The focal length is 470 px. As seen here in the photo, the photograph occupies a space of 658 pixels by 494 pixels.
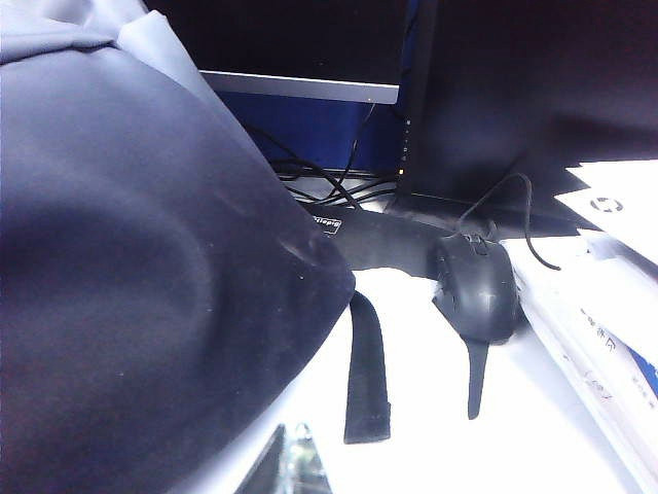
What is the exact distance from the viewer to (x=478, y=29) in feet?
1.226

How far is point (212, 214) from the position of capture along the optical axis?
0.223 m

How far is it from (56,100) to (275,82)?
0.244 metres

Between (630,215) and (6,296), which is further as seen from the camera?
(630,215)

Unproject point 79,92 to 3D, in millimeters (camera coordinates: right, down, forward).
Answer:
(-111, -66, 204)

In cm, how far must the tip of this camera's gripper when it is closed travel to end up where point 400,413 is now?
20.7

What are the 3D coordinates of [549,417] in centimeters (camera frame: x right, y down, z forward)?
(13.4, 10.7, 29.2)

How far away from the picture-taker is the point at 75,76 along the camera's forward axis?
208 millimetres

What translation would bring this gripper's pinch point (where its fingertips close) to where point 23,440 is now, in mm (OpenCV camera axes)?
(-93, 27, 56)

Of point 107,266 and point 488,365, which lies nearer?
point 107,266

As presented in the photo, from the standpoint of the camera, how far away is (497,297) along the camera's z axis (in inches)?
13.71

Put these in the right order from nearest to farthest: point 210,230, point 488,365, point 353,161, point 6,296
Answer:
point 6,296
point 210,230
point 488,365
point 353,161

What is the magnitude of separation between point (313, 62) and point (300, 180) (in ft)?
0.630

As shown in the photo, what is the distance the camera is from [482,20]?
0.369 meters

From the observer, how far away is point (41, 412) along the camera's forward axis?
15.6cm

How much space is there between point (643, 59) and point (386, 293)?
0.275 metres

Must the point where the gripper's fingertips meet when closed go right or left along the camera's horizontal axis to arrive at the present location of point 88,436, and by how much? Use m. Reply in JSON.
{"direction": "left", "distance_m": 0.078}

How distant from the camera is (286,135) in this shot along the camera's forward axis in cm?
57.5

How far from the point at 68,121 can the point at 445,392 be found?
0.840 ft

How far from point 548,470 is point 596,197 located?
0.172m

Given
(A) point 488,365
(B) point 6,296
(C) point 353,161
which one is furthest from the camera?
(C) point 353,161

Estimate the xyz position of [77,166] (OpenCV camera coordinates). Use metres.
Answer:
(-0.100, -0.031, 0.183)

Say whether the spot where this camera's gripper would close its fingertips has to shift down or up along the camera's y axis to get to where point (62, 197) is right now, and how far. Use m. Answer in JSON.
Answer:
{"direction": "up", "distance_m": 0.055}

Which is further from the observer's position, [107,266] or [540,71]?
[540,71]

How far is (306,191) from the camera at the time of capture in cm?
55.6

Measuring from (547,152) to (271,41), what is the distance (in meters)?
0.262

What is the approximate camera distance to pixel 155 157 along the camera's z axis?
0.212 meters
